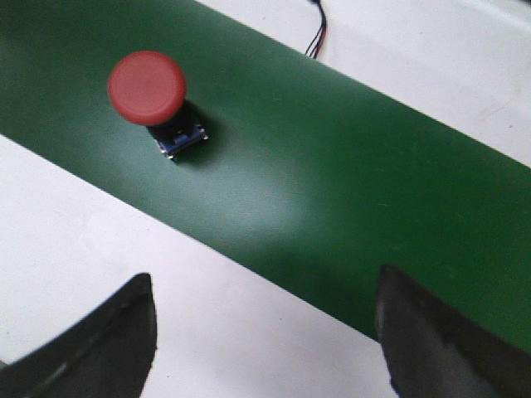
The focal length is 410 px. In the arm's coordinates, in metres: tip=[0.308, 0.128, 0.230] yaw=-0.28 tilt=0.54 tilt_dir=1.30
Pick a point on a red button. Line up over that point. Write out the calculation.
Red button: pixel (146, 87)
Going straight down, the gripper lands at: (273, 281)
Gap right in the image ≈ -0.057 m
Gap up in the image ≈ 0.092 m
Image right, in the arm's axes = (cos(yaw), sin(yaw)) = (cos(-0.28), sin(-0.28)) = (0.961, -0.276)
Image up, in the arm's axes = (-sin(yaw), cos(yaw)) = (0.276, 0.961)
Move = gap right · image right + gap up · image up = -0.057 · (0.961, -0.276) + 0.092 · (0.276, 0.961) = (-0.029, 0.104) m
New position = tip + move = (0.308, 0.128) + (-0.029, 0.104) = (0.279, 0.232) m
Distance to move = √((-0.029)² + 0.104²) = 0.108 m
Lined up already (within 0.02 m)? 0.108 ≥ 0.02, so no
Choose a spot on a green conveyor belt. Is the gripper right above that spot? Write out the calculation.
Green conveyor belt: pixel (319, 182)
Going straight down, the gripper lands at: (273, 281)
Gap right in the image ≈ 0.032 m
Gap up in the image ≈ 0.063 m
Image right, in the arm's axes = (cos(yaw), sin(yaw)) = (cos(-0.28), sin(-0.28)) = (0.961, -0.276)
Image up, in the arm's axes = (-sin(yaw), cos(yaw)) = (0.276, 0.961)
Move = gap right · image right + gap up · image up = 0.032 · (0.961, -0.276) + 0.063 · (0.276, 0.961) = (0.048, 0.052) m
New position = tip + move = (0.308, 0.128) + (0.048, 0.052) = (0.356, 0.180) m
Distance to move = √(0.048² + 0.052²) = 0.071 m
Lined up (within 0.02 m)? 0.071 ≥ 0.02, so no
